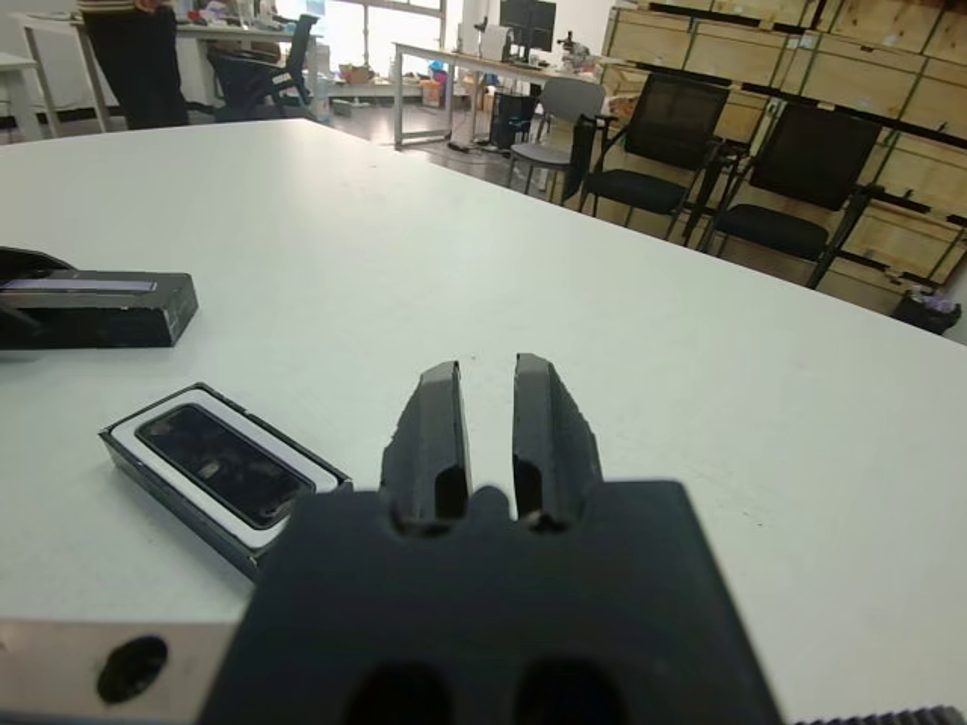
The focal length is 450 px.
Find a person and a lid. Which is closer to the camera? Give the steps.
Person: pixel (127, 53), depth ~ 163.6 cm
Lid: pixel (91, 299), depth ~ 26.5 cm
Comparison: 26.5 < 163.6
Answer: lid
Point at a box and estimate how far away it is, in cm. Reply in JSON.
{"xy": [177, 485], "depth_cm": 18.3}
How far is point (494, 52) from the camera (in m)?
2.85
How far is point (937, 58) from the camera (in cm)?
157.5
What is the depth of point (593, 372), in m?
0.32
